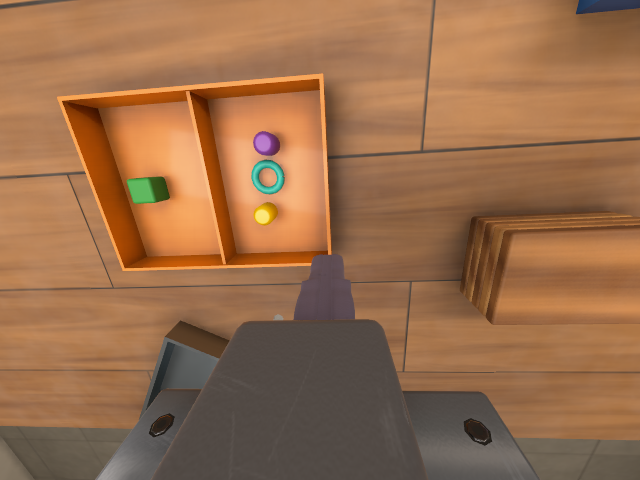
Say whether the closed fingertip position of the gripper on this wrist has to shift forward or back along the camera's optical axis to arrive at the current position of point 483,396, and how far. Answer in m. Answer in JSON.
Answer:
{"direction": "back", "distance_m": 0.115}

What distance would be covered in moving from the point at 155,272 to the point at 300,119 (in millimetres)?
248

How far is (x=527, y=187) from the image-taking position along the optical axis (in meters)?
0.225

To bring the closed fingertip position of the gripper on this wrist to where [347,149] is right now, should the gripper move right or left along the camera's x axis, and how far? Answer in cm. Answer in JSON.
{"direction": "right", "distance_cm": 2.1}

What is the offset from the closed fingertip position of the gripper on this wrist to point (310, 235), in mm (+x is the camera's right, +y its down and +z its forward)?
(-16, -23, 82)

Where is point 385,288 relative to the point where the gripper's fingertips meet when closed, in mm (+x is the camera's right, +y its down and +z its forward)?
(72, 39, 104)

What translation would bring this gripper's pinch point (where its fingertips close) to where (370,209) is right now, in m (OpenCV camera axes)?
(0.047, -0.050, 0.073)

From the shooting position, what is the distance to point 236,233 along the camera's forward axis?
254mm

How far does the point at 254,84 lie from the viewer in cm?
17.9

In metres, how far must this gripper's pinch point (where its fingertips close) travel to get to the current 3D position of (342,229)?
0.090

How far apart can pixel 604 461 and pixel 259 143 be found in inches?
108.19

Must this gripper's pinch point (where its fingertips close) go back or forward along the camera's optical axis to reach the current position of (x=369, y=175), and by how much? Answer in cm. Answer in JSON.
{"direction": "forward", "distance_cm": 6.2}

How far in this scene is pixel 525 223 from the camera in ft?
0.668

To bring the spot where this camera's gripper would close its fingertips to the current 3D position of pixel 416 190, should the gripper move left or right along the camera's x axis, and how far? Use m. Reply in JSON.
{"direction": "right", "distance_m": 0.092}

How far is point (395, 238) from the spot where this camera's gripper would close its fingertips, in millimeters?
114

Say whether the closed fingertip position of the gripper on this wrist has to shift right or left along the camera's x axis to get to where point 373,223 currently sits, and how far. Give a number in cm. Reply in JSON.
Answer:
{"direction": "right", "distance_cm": 5.1}

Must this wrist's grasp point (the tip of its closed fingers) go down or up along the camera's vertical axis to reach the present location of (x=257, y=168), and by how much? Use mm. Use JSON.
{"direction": "up", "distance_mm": 87}

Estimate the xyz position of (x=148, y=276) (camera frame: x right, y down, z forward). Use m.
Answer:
(-0.212, 0.045, 0.284)

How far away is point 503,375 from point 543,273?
0.199 m

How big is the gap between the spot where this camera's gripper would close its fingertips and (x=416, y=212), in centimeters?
12.8
